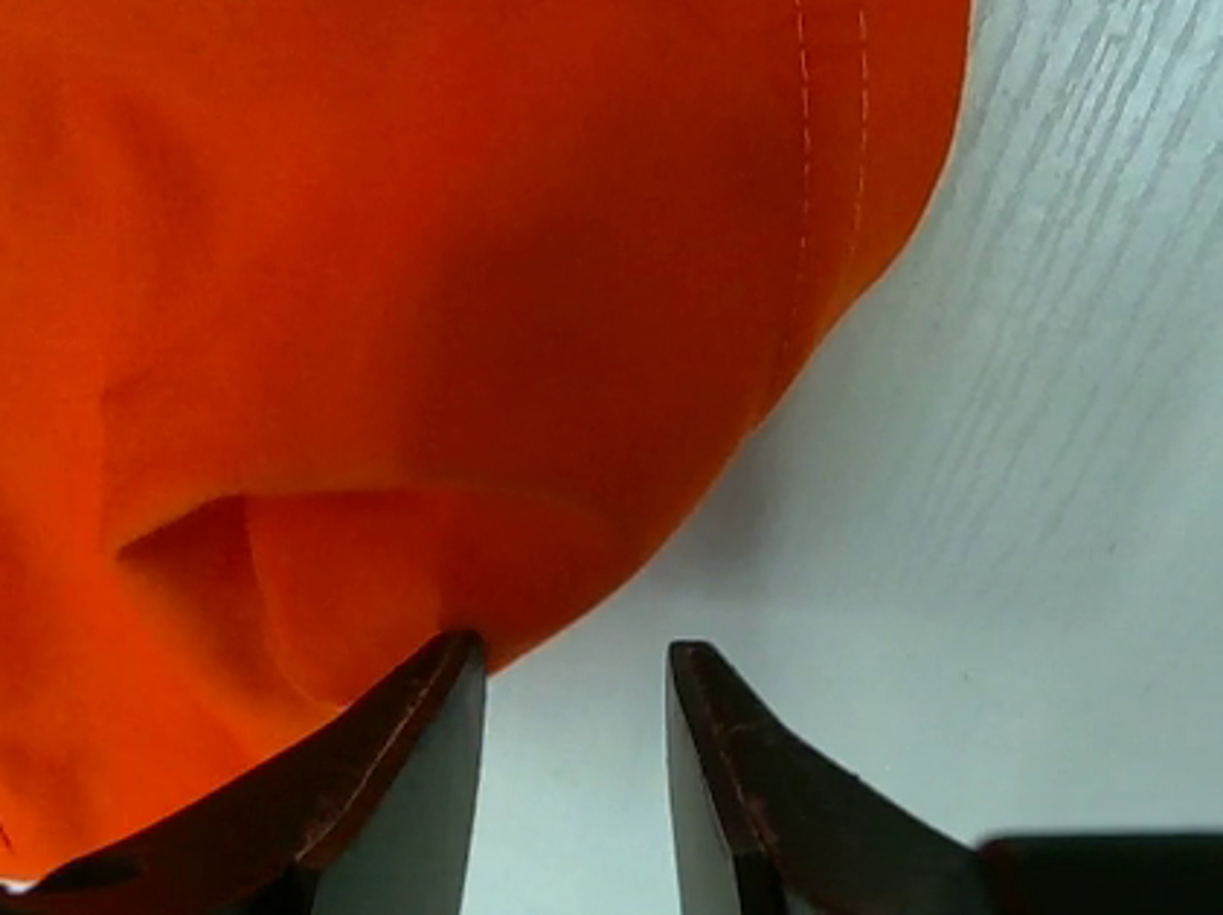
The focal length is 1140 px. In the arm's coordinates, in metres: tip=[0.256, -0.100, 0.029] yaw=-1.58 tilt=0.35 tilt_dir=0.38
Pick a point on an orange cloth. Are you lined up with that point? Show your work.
Orange cloth: pixel (280, 254)
Spot straight below the gripper: (594, 587)
Gap right in the image ≈ -0.034 m
Gap up in the image ≈ 0.051 m
Image right, in the arm's axes = (cos(yaw), sin(yaw)) = (cos(-1.58), sin(-1.58)) = (-0.009, -1.000)
Image up, in the arm's axes = (-sin(yaw), cos(yaw)) = (1.000, -0.009)
Move = gap right × image right + gap up × image up = -0.034 × (-0.009, -1.000) + 0.051 × (1.000, -0.009) = (0.051, 0.034) m
Goal = tip + move = (0.256, -0.100) + (0.051, 0.034) = (0.307, -0.066) m
Length of the move = √(0.051² + 0.034²) = 0.061 m
Lined up (within 0.02 m)? 0.061 ≥ 0.02, so no
